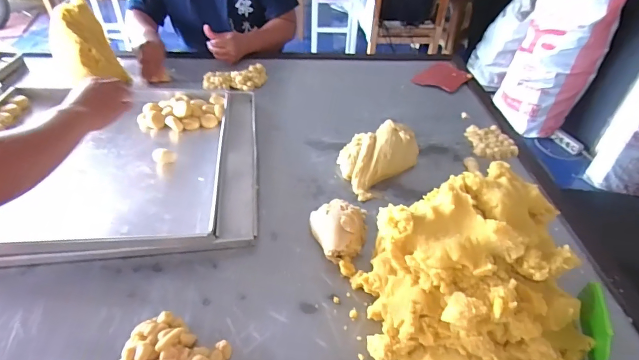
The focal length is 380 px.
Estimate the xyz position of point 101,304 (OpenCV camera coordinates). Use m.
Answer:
(-0.336, 0.193, 0.583)

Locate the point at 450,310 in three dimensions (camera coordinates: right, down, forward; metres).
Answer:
(0.159, 0.157, 0.457)

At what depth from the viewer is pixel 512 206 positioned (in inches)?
20.62

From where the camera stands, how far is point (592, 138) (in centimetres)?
193.3

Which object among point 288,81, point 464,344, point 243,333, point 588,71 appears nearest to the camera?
point 464,344

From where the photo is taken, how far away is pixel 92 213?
96.4 cm

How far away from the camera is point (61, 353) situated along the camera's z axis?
53.1 cm

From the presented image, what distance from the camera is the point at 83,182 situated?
942 millimetres

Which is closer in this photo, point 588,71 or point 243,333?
point 243,333

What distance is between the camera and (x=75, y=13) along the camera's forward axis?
3.086ft

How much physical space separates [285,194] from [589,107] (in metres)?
1.93

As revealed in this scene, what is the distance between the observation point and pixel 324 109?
1.03 meters

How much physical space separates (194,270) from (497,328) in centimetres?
45.4

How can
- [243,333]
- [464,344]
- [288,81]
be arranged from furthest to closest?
[288,81]
[243,333]
[464,344]

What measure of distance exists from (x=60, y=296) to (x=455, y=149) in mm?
831

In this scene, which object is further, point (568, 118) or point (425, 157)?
point (568, 118)

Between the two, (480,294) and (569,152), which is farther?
(569,152)

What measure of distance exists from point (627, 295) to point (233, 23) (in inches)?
50.51

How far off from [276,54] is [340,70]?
40.0 cm

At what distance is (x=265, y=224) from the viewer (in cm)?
70.9

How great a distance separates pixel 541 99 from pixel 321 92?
5.002 ft

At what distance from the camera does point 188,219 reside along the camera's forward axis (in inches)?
25.83

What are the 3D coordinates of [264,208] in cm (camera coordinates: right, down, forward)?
(-10.8, 5.5, 74.1)
